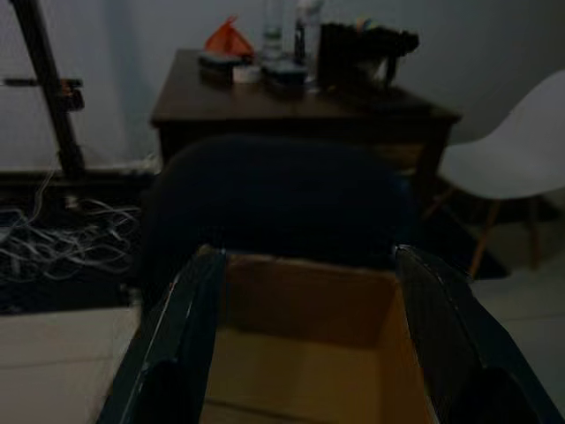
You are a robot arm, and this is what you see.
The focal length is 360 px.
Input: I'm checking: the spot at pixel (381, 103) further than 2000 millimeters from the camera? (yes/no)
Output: no
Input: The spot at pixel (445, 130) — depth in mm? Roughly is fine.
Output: 852
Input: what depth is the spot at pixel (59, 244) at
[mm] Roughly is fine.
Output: 1381
